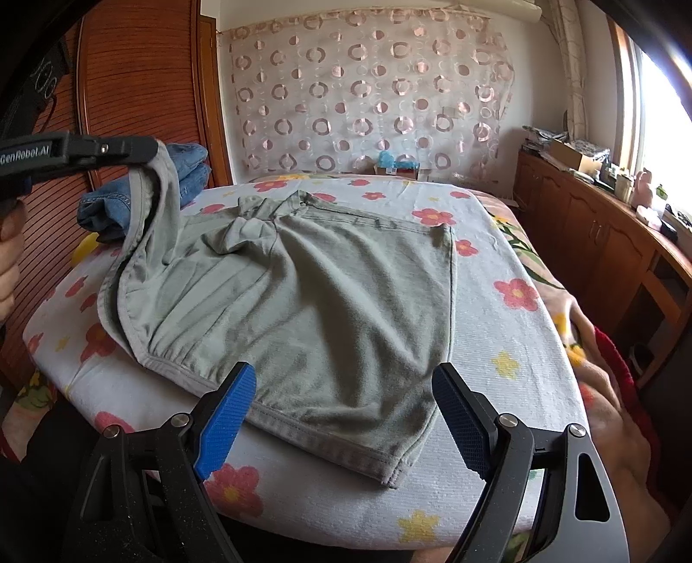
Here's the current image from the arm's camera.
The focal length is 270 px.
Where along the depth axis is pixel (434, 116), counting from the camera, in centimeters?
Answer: In this image, the depth of pixel (434, 116) is roughly 151.7 centimeters.
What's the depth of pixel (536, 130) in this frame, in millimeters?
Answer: Pixel (536, 130) is at a depth of 1209 millimeters.
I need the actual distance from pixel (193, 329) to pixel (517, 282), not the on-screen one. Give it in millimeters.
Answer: The segment joining pixel (193, 329) and pixel (517, 282) has a length of 273 millimeters.
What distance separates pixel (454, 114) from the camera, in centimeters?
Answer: Pixel (454, 114) sits 145.7 centimeters from the camera.
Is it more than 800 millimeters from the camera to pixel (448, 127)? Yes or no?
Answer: Yes.
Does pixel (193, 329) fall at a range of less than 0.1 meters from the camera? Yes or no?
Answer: No.
